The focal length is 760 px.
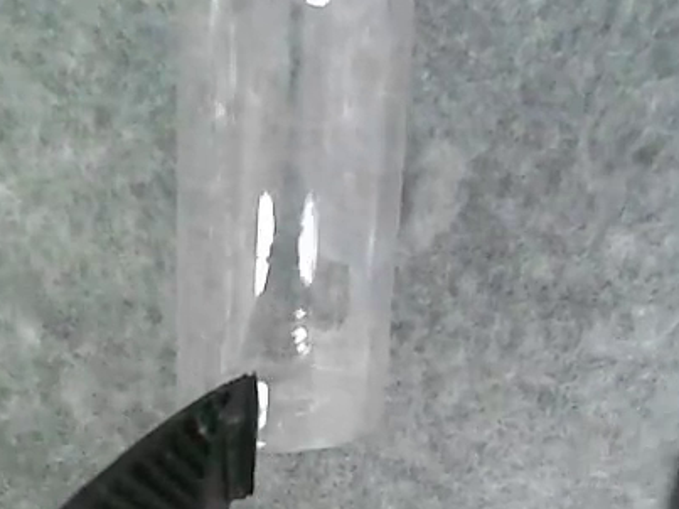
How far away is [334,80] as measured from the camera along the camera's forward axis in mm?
163

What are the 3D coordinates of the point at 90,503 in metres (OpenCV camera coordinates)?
(-0.032, 0.031, 0.095)

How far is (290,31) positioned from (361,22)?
0.59 inches

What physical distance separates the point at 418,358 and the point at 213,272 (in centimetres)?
5.3

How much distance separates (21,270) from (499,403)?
11.6 cm

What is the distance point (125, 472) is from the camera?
0.101 meters

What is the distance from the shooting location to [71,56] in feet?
0.499

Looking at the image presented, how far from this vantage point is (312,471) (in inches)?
7.31

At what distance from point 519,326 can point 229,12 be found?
9.8 centimetres

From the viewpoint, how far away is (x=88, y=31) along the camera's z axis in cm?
15.2

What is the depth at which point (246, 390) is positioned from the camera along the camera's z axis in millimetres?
124

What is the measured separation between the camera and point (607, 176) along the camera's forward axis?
0.594 ft

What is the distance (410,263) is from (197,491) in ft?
0.289

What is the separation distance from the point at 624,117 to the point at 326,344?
0.086 metres

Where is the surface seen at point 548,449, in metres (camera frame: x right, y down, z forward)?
(0.054, 0.050, 0.197)

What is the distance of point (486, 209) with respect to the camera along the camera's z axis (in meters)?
0.177

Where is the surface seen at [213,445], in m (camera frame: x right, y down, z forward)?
(-0.018, 0.028, 0.110)

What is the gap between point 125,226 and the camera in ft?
0.532
